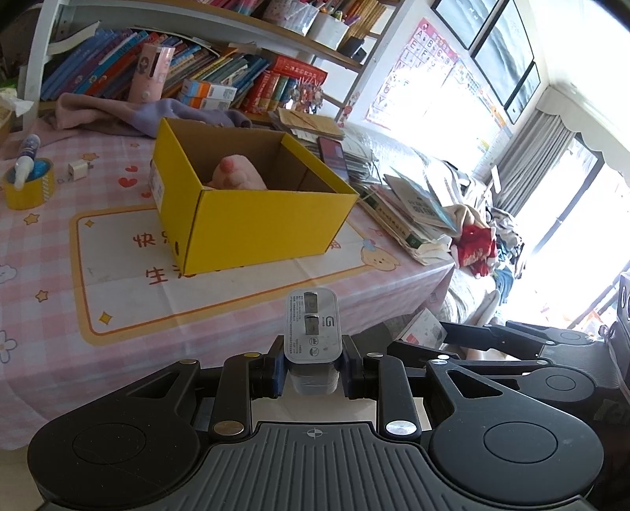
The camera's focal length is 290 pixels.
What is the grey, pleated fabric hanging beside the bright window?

A curtain.

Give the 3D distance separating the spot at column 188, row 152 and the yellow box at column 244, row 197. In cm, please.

I'd say 22.0 centimeters.

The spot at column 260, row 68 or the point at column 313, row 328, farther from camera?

I'd go with the spot at column 260, row 68.

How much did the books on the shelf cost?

The photo can't tell us.

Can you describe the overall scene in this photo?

A black robotic gripper faces a table covered with a pink checkered cloth, on which an open box holds a pink toy. Behind it are shelves full of books, with more books and papers stacked on the table. Bright daylight comes through a window at the right, beside a grey curtain.

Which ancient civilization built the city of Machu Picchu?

Machu Picchu was built by the Inca civilization in the 15th century.

